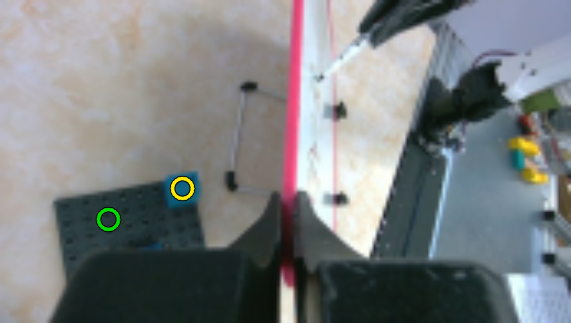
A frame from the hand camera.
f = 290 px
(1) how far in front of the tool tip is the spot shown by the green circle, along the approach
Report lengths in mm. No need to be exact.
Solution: 57 mm
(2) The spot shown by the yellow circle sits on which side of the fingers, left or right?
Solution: Left
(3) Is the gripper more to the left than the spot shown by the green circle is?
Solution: No
